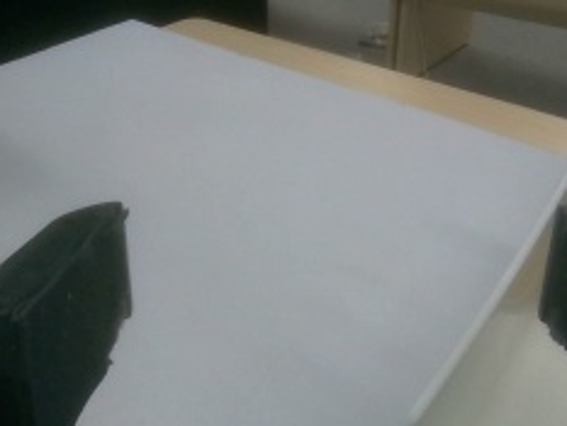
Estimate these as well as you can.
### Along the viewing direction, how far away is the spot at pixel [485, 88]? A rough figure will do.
1.91 m

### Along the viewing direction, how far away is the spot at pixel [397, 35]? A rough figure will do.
1.84 m

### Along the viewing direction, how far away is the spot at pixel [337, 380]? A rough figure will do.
0.25 m

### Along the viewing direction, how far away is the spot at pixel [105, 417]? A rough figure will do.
0.24 m

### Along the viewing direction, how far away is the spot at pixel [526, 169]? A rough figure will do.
0.38 m

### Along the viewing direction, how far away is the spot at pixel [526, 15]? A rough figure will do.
1.54 m

